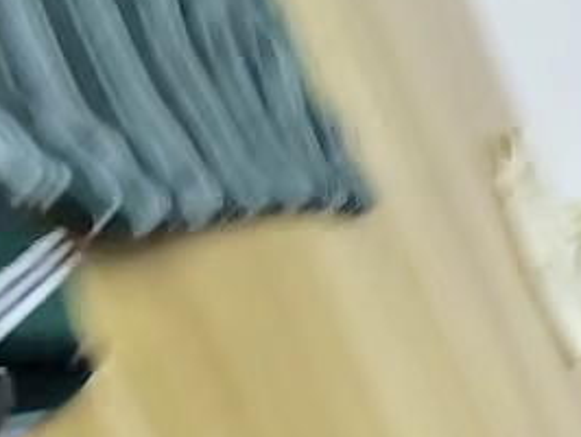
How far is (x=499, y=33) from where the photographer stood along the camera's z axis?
0.717 meters

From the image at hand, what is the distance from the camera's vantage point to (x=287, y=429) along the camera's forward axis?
235mm

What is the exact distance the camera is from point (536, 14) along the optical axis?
0.703 meters

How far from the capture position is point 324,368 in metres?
0.270

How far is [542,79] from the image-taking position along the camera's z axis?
70.2 centimetres
